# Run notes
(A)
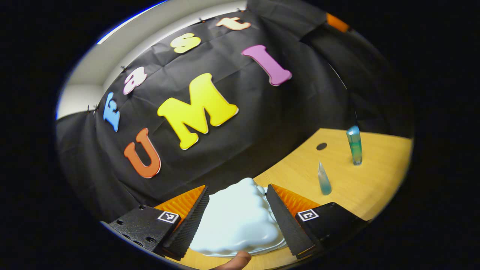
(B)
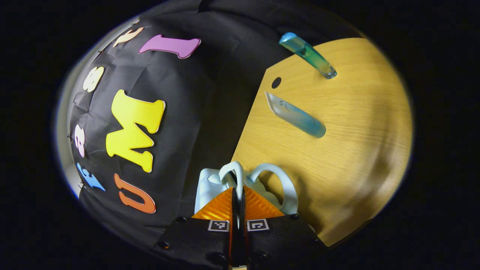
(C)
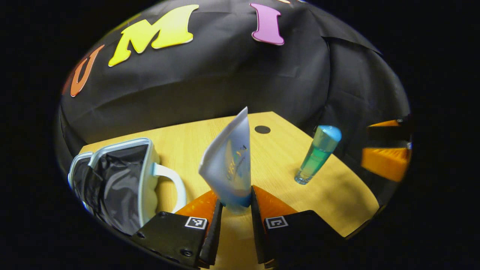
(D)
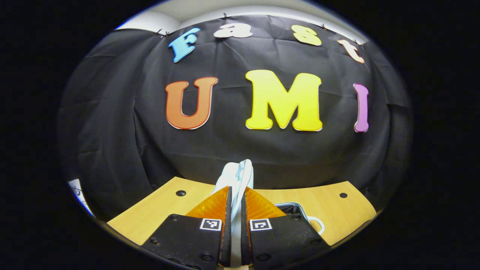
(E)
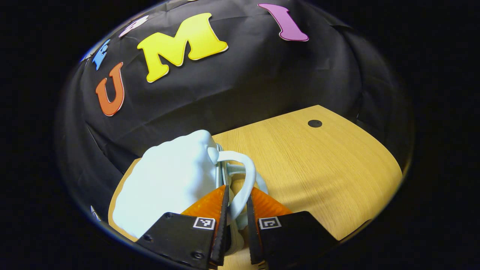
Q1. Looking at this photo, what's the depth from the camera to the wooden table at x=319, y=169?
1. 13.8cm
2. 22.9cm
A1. 2

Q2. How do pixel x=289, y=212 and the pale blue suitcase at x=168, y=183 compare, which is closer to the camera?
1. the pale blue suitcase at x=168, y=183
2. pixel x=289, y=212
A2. 2

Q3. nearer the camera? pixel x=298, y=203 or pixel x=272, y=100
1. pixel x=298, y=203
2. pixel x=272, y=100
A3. 1

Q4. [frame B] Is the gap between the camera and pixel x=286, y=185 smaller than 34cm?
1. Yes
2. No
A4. 1

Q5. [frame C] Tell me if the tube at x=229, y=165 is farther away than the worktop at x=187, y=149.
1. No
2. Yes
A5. 1

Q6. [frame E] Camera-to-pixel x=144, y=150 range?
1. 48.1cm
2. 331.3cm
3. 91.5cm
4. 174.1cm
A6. 1

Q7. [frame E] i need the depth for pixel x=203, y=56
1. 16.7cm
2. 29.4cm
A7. 2

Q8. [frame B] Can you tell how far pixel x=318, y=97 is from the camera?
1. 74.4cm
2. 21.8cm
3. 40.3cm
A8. 2

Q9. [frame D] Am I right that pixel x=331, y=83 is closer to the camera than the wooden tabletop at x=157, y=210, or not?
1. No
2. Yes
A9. 1

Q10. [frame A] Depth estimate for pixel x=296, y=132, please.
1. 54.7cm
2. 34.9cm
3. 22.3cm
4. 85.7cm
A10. 1

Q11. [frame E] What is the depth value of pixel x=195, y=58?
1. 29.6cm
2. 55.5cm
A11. 1

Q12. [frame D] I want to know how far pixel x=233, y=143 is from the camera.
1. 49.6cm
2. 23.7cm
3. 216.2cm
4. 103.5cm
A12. 1

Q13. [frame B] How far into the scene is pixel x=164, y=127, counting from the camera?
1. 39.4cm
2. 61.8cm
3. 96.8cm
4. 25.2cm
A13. 1

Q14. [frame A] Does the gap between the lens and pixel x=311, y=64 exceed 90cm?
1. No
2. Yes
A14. 1

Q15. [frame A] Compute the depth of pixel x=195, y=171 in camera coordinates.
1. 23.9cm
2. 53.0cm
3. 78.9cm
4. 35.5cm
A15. 2

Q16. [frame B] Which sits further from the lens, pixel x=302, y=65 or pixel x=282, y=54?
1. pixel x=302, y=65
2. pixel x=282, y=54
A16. 2

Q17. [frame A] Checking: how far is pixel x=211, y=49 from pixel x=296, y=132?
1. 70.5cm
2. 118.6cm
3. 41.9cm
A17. 1

